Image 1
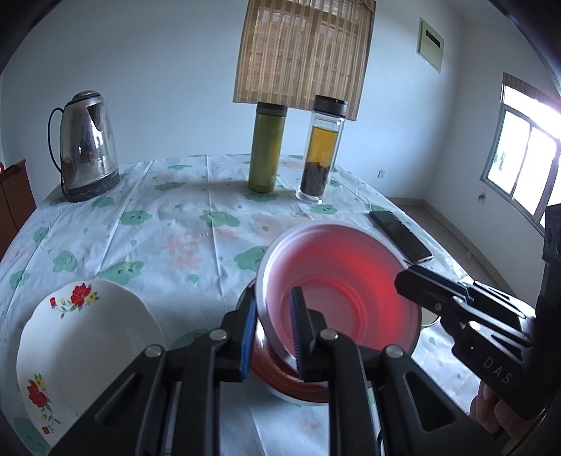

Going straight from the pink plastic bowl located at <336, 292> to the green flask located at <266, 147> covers 0.322m.
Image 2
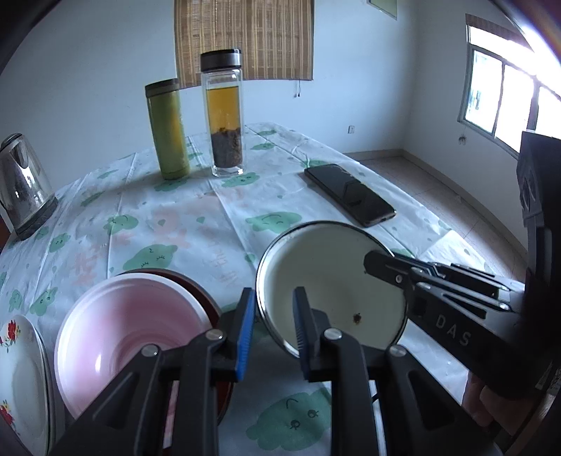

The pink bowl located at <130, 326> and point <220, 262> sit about 0.115m from each other.
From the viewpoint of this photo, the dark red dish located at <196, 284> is 0.129m away.
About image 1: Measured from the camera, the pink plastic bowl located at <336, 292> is 0.171m away.
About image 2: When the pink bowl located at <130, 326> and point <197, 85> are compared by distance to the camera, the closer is the pink bowl located at <130, 326>.
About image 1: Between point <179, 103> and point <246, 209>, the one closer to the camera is point <246, 209>.
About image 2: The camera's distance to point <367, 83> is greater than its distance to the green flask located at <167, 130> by 1.451m.
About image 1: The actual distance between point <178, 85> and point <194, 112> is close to 0.267m.
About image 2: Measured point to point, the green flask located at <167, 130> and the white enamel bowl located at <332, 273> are 0.343m apart.
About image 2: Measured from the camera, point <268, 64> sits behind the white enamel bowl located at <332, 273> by 1.181m.
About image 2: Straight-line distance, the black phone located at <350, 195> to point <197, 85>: 1.620m.
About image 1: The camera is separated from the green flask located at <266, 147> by 0.393m.
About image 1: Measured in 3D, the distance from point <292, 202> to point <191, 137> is 1.459m.
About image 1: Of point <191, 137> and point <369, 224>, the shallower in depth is point <369, 224>.
